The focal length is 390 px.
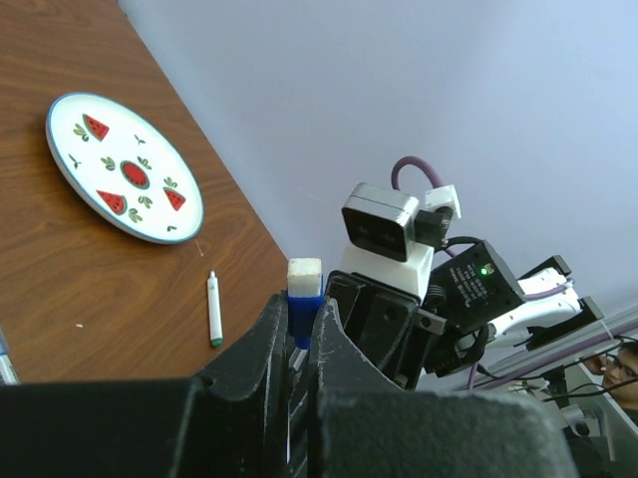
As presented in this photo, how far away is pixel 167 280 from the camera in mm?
437

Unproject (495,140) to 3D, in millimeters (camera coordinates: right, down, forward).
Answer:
(296, -176, 670)

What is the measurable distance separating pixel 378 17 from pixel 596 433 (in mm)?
900

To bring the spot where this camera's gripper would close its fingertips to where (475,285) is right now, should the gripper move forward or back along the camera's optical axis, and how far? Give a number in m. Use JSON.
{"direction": "forward", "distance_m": 0.136}

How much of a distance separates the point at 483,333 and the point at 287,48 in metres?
0.61

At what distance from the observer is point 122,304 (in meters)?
0.37

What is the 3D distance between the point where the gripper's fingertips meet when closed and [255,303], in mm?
436

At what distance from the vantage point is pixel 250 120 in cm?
76.3

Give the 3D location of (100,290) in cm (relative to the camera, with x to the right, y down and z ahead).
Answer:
(-20.7, 4.4, 35.4)

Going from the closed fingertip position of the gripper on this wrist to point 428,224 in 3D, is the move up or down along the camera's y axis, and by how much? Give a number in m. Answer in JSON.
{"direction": "up", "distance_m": 0.035}

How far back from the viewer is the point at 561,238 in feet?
2.23

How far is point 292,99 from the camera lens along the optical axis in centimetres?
73.6

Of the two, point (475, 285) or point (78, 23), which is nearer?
point (475, 285)

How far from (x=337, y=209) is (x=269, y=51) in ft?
1.06

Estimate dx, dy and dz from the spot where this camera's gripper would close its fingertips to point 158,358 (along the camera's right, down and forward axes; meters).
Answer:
(-0.152, 0.086, 0.222)

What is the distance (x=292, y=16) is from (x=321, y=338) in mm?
748

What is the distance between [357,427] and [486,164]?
0.72 meters

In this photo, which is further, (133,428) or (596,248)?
(596,248)

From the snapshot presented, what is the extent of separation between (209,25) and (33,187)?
0.54 m

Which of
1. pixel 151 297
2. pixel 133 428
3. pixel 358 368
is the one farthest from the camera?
pixel 151 297

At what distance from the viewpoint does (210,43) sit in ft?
2.46

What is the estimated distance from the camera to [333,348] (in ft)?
0.31

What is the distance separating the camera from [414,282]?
23.7 centimetres

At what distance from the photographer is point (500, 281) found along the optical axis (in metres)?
0.28

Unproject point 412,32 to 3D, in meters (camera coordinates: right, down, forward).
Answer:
(0.149, -0.361, 0.663)

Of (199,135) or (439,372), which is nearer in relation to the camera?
(439,372)

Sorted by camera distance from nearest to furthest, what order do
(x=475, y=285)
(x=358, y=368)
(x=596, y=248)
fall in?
(x=358, y=368), (x=475, y=285), (x=596, y=248)
